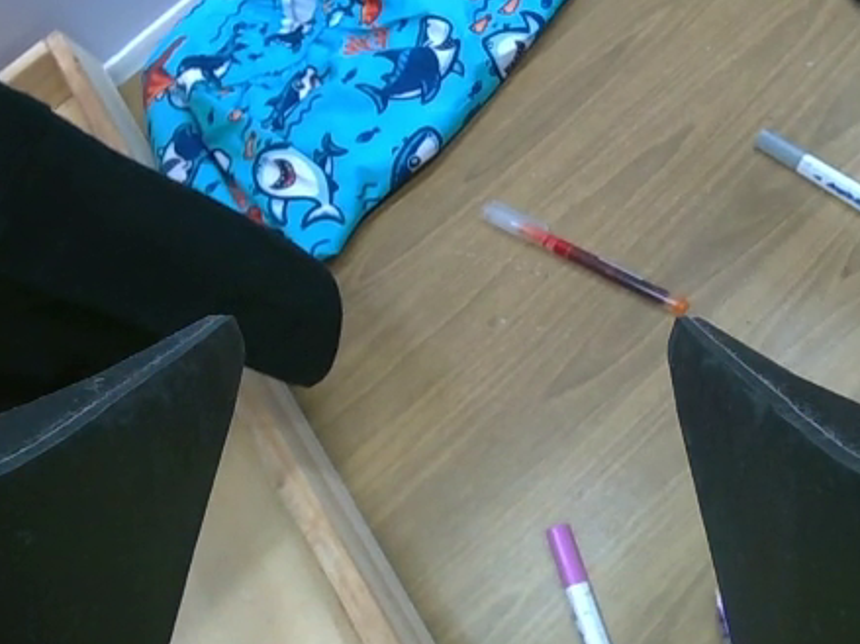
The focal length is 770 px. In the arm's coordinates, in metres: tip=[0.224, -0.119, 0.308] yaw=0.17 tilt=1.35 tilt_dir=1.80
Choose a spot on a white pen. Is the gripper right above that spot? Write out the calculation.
White pen: at (768, 143)
Where the gripper would land: (626, 517)
Gap right in the image: about 0.106 m
Gap up in the image: about 0.207 m
Image right, in the arm's axes = (cos(yaw), sin(yaw)) = (cos(0.17), sin(0.17)) = (0.986, 0.169)
Image up, in the arm's axes = (-sin(yaw), cos(yaw)) = (-0.169, 0.986)
Move = gap right * image right + gap up * image up = 0.106 * (0.986, 0.169) + 0.207 * (-0.169, 0.986) = (0.070, 0.222) m
Goal = tip + move = (0.224, -0.119) + (0.070, 0.222) = (0.294, 0.103) m
Distance to move = sqrt(0.070^2 + 0.222^2) = 0.233 m
Lined up (within 0.02 m)? 0.233 >= 0.02, so no
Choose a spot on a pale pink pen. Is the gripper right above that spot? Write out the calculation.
Pale pink pen: at (561, 535)
Where the gripper would land: (626, 517)
Gap right in the image: about -0.034 m
Gap up in the image: about -0.008 m
Image right, in the arm's axes = (cos(yaw), sin(yaw)) = (cos(0.17), sin(0.17)) = (0.986, 0.169)
Image up, in the arm's axes = (-sin(yaw), cos(yaw)) = (-0.169, 0.986)
Move = gap right * image right + gap up * image up = -0.034 * (0.986, 0.169) + (-0.008) * (-0.169, 0.986) = (-0.032, -0.014) m
Goal = tip + move = (0.224, -0.119) + (-0.032, -0.014) = (0.192, -0.133) m
Distance to move = sqrt((-0.032)^2 + (-0.014)^2) = 0.035 m
Lined up (within 0.02 m)? 0.035 >= 0.02, so no
